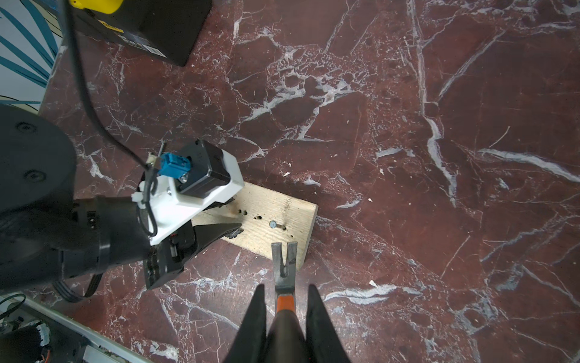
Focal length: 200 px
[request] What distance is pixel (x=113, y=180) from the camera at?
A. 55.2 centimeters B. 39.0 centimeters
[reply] B
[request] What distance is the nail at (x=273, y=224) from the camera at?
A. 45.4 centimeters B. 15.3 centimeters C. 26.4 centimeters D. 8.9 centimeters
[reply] C
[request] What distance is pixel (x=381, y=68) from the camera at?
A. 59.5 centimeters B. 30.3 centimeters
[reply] B
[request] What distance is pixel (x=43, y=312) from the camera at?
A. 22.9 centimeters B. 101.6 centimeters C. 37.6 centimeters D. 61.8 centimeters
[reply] C
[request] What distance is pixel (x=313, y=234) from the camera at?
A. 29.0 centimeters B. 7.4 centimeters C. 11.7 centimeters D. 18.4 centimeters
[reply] A
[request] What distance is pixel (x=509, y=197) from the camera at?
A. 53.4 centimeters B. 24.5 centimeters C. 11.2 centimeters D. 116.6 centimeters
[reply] B
